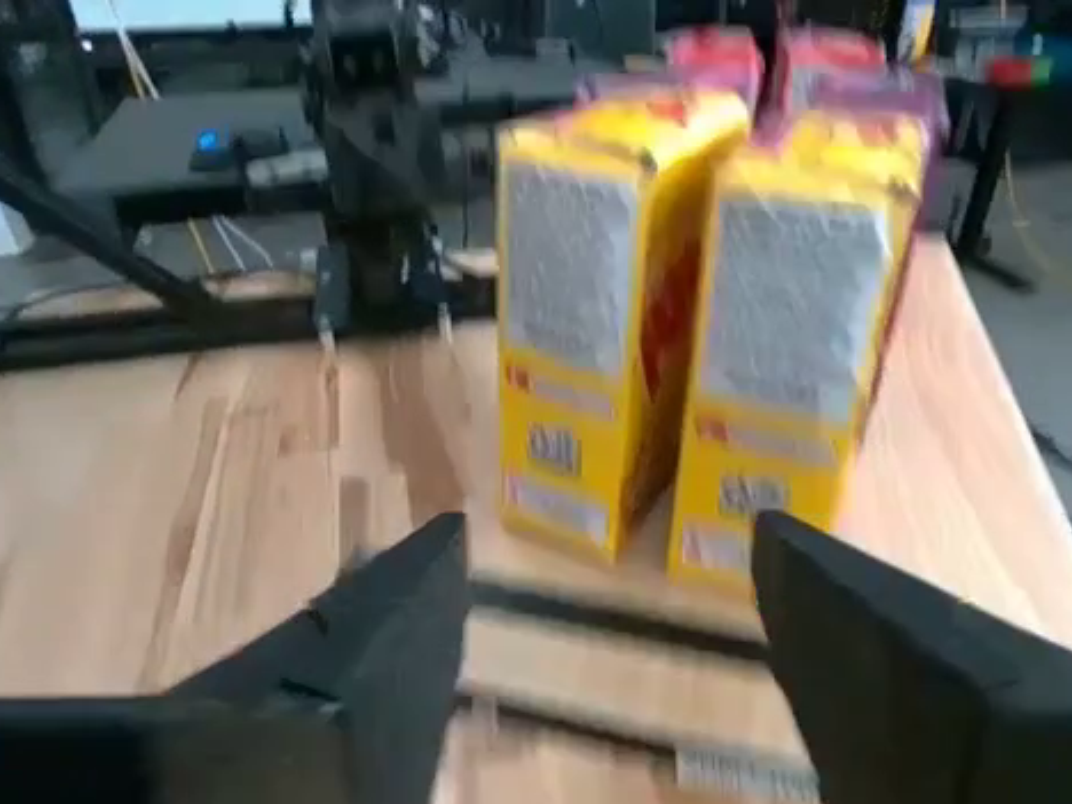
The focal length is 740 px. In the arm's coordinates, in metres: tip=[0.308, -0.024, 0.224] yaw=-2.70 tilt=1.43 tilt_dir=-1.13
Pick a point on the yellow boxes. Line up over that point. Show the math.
Yellow boxes: at (706, 321)
Where the gripper would land: below the picture
Offset right in the picture ≈ 0.026 m
Offset up in the picture ≈ 0.082 m
Picture right, in the arm's axes = (cos(yaw), sin(yaw)) = (cos(-2.70), sin(-2.70)) = (-0.904, -0.427)
Picture up, in the arm's axes = (-sin(yaw), cos(yaw)) = (0.427, -0.904)
Move = offset right · picture right + offset up · picture up = 0.026 · (-0.904, -0.427) + 0.082 · (0.427, -0.904) = (0.012, -0.085) m
New position = tip + move = (0.308, -0.024) + (0.012, -0.085) = (0.320, -0.109) m
Distance to move = √(0.012² + (-0.085)²) = 0.086 m
Lined up already (within 0.02 m)? 0.086 ≥ 0.02, so no
